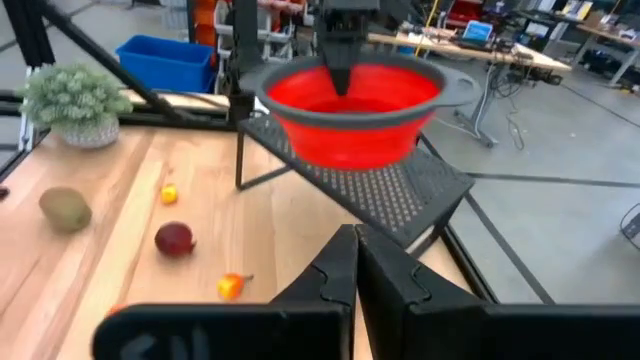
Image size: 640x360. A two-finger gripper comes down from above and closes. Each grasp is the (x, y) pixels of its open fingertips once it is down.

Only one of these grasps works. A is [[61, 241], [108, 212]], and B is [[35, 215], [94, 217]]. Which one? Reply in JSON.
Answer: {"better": "B", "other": "slips"}

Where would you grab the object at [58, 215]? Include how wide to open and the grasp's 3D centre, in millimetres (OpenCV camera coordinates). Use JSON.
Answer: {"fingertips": [[35, 230], [92, 198]], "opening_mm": 80, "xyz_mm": [-368, 44, 460]}

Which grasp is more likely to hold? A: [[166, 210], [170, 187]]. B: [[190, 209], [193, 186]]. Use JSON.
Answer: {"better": "A", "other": "misses"}

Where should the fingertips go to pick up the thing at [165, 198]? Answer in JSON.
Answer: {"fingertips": [[156, 200], [184, 196]]}

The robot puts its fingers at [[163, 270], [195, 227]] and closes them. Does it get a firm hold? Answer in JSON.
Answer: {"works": true}

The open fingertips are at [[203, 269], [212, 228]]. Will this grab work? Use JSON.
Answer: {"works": false, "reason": "misses"}

